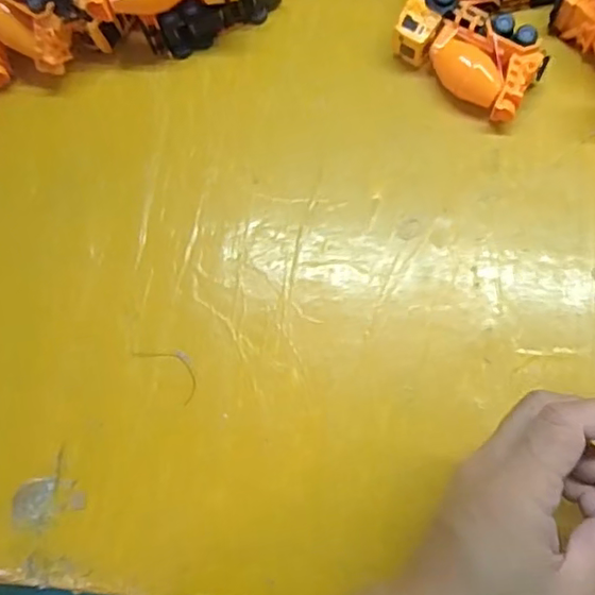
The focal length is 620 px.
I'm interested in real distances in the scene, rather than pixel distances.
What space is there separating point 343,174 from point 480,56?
0.123 metres

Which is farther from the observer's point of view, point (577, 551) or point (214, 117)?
point (214, 117)

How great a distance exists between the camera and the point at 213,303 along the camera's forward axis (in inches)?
16.54

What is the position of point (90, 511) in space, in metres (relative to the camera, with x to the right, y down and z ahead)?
(-0.131, 0.136, 0.390)

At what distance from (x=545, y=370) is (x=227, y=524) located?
222 millimetres

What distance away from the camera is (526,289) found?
1.319 feet

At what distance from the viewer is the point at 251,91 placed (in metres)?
0.463

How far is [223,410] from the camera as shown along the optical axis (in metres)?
0.399

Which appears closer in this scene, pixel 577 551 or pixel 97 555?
pixel 577 551

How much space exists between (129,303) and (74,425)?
0.088m

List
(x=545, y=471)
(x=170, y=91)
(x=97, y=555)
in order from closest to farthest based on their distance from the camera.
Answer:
(x=545, y=471) → (x=97, y=555) → (x=170, y=91)

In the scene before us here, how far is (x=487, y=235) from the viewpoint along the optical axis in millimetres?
415

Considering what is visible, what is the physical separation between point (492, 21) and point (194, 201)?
9.39 inches

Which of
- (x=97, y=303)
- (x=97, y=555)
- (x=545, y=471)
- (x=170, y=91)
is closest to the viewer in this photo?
(x=545, y=471)

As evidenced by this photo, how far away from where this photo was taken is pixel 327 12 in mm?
475

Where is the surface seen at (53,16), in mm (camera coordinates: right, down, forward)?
(-164, -189, 426)

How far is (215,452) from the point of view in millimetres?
390

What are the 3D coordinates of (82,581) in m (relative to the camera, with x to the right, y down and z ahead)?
(-0.133, 0.177, 0.382)

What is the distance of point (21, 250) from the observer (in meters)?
0.443

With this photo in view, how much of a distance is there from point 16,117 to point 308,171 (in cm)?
22.9

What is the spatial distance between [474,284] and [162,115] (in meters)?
0.258

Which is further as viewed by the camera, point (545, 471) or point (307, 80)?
point (307, 80)

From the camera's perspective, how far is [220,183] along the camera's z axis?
0.443 metres
